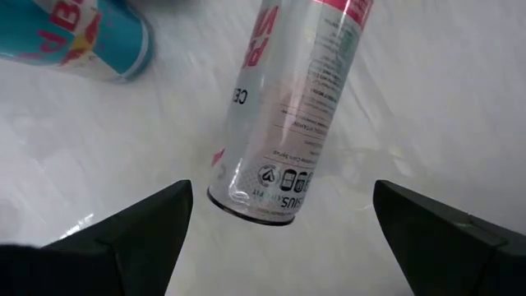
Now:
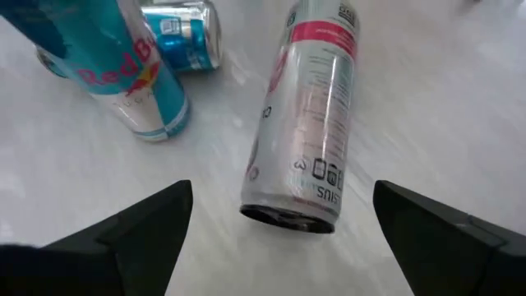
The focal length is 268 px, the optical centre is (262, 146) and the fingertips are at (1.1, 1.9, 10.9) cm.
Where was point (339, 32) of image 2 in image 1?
out of view
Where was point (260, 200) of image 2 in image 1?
[226, 202]
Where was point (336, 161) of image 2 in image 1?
[308, 167]
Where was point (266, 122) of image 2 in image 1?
[238, 109]
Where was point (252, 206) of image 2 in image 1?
[219, 203]
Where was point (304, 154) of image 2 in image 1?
[275, 164]
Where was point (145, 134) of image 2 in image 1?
[98, 79]
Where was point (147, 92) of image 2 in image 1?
[88, 56]
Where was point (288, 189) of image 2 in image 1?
[253, 200]
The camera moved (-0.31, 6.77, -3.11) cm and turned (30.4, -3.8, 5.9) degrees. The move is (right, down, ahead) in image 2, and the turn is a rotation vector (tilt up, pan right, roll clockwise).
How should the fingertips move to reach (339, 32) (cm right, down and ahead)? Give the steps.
Match in image 1: out of view, so can't triangulate
Depth by eye ≈ 17.0 cm
Right of the camera = (x - centre x) · depth / focal length = (339 - 262) · 17.0 / 268 = 4.9 cm
Down from the camera = (y - centre y) · depth / focal length = (32 - 146) · 17.0 / 268 = -7.2 cm
From the fingertips = (right, down, depth) - fingertips = (4.9, -7.2, 17.0) - (1.1, 1.9, 10.9) = (3.8, -9.1, 6.1) cm
Between the fingers? no
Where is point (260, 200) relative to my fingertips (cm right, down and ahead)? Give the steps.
Match in image 1: (226, 202)
Lens distortion: small
Without the rotation = (226, 202) rotated by (-30.4, 3.8, -5.9) degrees = (253, 392)
Parallax in y = 392 - 200 = 192 px
Pixels from centre = 392 - 146 = 246 px
Depth = (focal length · move down - pixels from centre · move ahead) / parallax = (268 · 6.77 - 246 · (-3.11)) / 192 = (1814.36 - (-765.06)) / 192 = 2579.42 / 192 = 13.4 cm
Right of the camera = (x - centre x) · depth / focal length = (260 - 262) · 13.4 / 268 = -0.1 cm
Down from the camera = (y - centre y) · depth / focal length = (200 - 146) · 13.4 / 268 = 2.7 cm
From the fingertips = (right, down, depth) - fingertips = (-0.1, 2.7, 13.4) - (1.1, 1.9, 10.9) = (-1.2, 0.8, 2.5) cm
Between the fingers? no
